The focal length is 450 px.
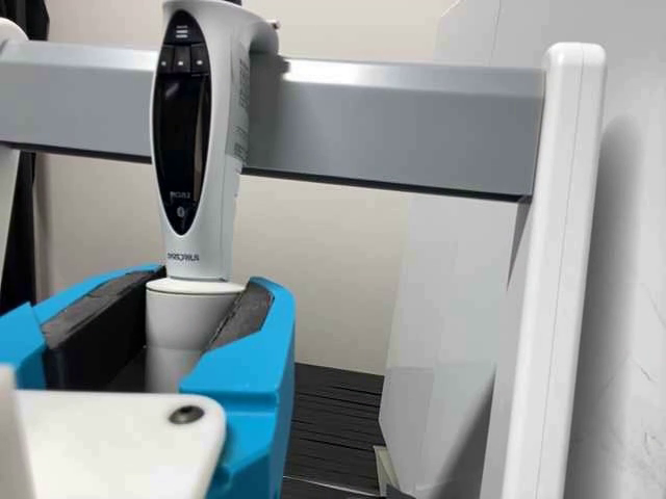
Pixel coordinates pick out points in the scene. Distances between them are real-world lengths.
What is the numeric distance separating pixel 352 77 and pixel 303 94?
0.021 meters

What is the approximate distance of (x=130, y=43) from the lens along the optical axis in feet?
2.832

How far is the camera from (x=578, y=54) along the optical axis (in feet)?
0.554

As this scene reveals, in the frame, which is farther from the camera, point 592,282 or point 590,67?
point 592,282

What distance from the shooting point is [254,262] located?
901 mm

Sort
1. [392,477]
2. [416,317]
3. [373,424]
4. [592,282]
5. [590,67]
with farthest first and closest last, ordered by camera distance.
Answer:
[373,424]
[392,477]
[416,317]
[592,282]
[590,67]

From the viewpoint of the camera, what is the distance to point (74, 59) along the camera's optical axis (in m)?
0.209

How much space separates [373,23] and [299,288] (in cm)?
49.8

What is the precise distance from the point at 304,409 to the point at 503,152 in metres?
0.502

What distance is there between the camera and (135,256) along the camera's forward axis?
948mm

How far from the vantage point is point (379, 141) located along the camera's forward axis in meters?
0.182

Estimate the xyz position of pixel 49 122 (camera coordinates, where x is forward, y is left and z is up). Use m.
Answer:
(0.208, 0.128, 0.058)

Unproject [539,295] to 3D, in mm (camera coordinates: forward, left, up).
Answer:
(162, -73, -16)

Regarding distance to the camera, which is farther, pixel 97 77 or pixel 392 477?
pixel 392 477

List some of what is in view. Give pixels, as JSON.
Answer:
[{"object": "pipette", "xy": [197, 136]}]

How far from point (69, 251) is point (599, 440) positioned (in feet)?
3.425

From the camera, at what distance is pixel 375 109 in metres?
0.183

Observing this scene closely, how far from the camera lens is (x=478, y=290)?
0.288m
